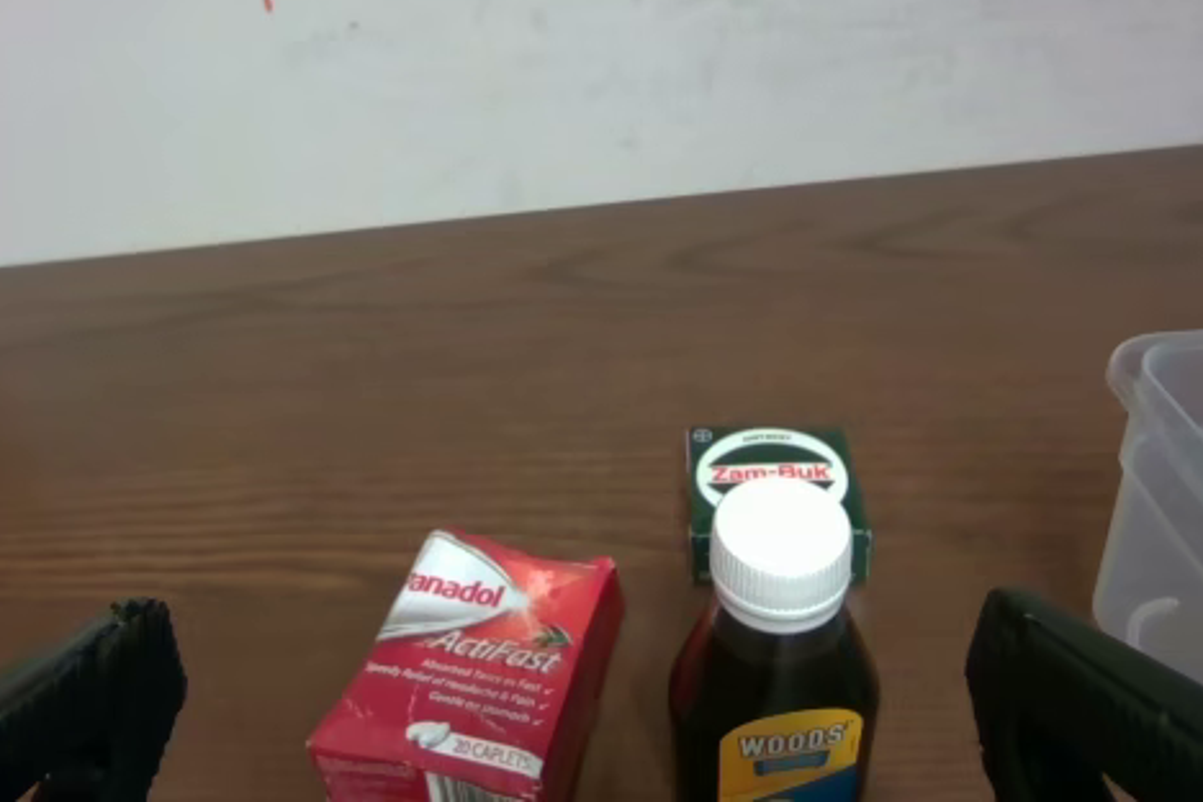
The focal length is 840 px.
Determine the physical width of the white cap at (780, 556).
2.9 centimeters

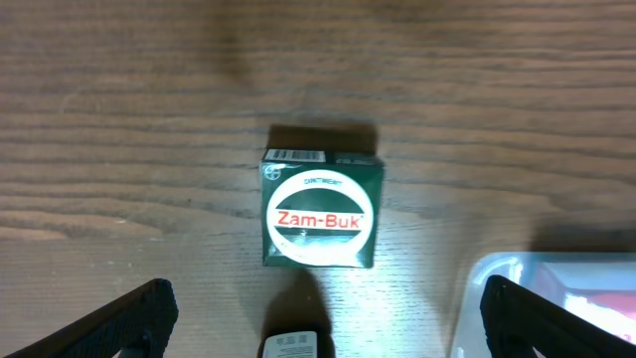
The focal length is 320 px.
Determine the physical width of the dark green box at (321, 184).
6.0 centimeters

